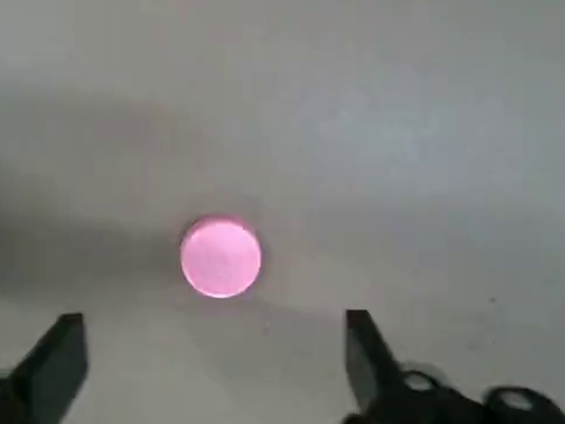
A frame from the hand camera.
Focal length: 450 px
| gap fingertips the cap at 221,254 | 7.4 cm. |
